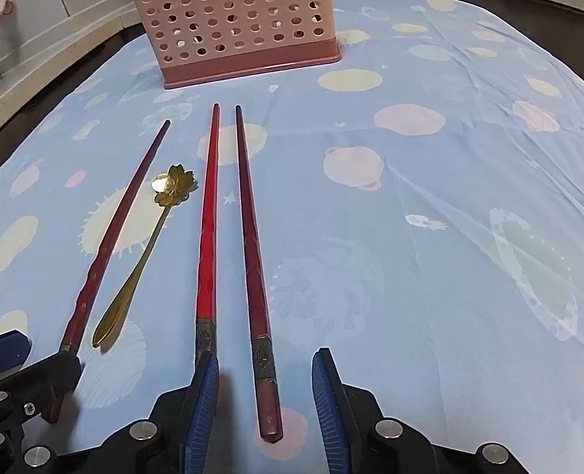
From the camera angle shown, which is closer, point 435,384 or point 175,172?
point 435,384

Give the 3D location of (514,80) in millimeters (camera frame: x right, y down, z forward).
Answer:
(207, -150, 265)

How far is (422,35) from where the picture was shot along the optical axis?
0.358 m

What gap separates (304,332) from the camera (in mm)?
135

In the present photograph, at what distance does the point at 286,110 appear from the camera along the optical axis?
25.5cm

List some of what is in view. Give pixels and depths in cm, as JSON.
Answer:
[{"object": "holder", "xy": [232, 8], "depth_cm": 27.7}, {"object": "spoon", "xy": [148, 255], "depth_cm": 17.7}, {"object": "bright red chopstick", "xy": [206, 231], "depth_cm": 17.9}]

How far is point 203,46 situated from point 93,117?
0.142m

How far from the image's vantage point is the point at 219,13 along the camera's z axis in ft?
0.917

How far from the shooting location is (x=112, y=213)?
0.208 meters

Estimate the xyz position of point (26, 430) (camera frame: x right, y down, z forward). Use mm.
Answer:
(-122, 87, 114)

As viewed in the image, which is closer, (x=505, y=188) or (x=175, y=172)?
(x=505, y=188)

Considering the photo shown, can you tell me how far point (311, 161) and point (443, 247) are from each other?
0.301ft

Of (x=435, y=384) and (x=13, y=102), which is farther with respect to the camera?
(x=13, y=102)

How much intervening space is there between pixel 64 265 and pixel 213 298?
0.107 metres

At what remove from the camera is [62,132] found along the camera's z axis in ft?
1.086

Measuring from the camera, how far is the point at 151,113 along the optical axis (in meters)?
0.301

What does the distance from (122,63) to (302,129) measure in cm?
41.1

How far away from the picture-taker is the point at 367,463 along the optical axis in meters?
0.067
